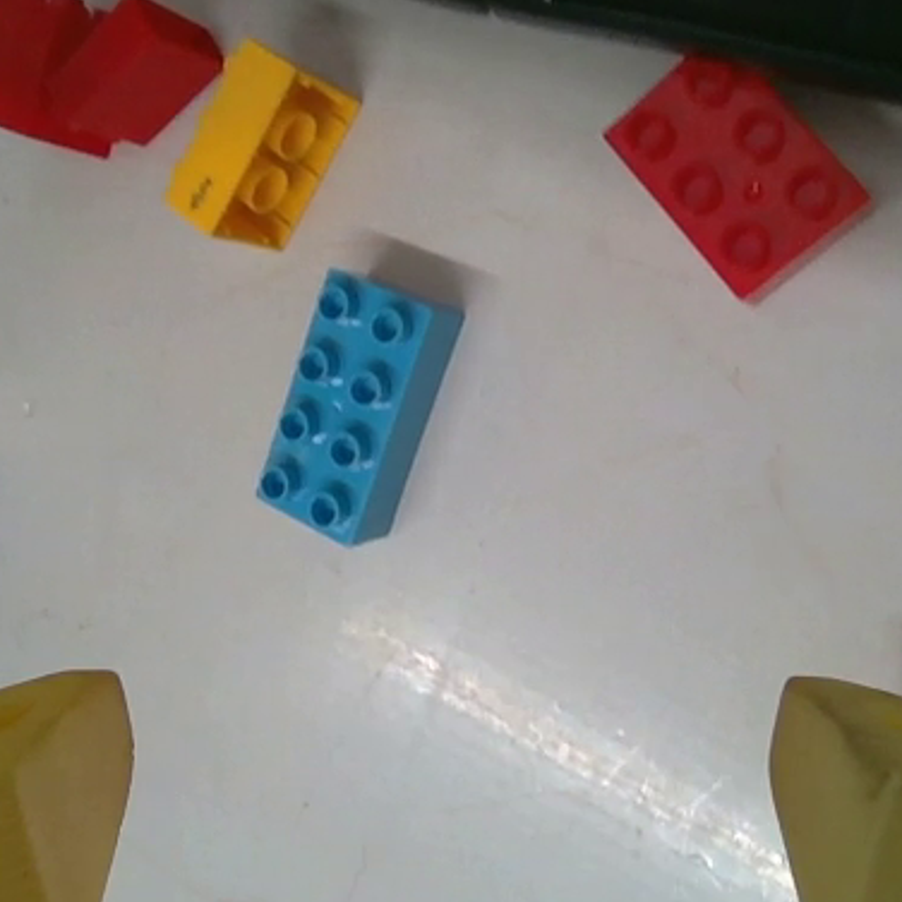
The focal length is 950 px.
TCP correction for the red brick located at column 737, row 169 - 6 cm to the right, 2 cm up
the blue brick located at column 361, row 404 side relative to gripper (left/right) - left
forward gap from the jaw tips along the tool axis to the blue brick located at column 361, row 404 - 13 cm
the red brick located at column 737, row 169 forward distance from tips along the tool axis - 12 cm
